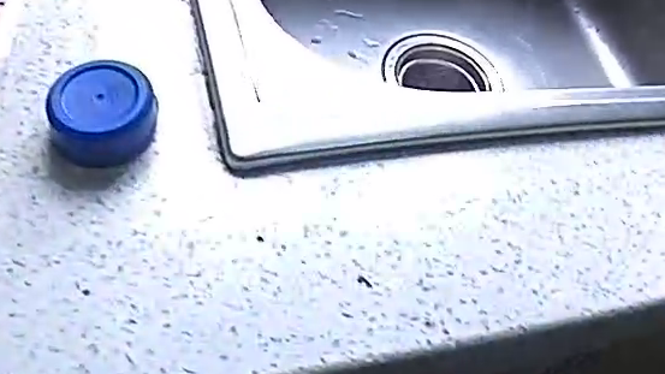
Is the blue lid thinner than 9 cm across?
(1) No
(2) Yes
2
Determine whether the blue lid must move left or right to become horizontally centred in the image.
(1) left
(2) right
2
